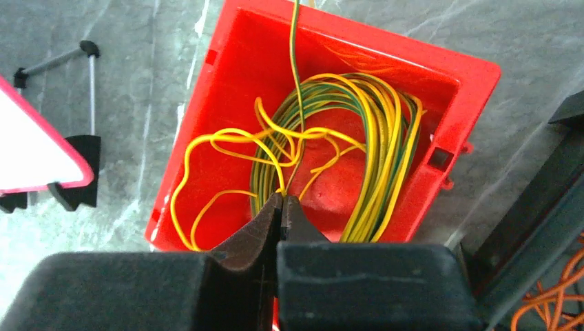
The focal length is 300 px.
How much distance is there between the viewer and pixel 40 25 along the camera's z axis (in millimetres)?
349

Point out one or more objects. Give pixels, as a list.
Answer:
- cables [372,137]

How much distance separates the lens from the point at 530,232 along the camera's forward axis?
0.305ft

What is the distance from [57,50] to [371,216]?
401mm

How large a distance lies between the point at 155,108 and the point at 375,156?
22.4 centimetres

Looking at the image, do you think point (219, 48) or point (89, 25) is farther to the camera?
point (89, 25)

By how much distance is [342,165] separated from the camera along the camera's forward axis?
19.1cm

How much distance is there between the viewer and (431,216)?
17.5cm

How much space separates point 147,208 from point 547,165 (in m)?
0.300

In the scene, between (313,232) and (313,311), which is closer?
(313,311)

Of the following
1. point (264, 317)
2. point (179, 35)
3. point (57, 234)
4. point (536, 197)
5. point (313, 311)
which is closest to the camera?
point (313, 311)

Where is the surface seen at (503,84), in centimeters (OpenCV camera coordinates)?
(11.1, -4.3, 15.9)

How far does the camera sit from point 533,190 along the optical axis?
0.472 feet

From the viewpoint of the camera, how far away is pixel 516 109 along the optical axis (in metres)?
0.156

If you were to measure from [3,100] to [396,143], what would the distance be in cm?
25.5

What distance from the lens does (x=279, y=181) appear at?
20.2 centimetres

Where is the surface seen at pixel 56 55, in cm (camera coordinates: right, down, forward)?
(-27.5, -12.3, 33.6)

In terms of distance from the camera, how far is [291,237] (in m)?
0.089
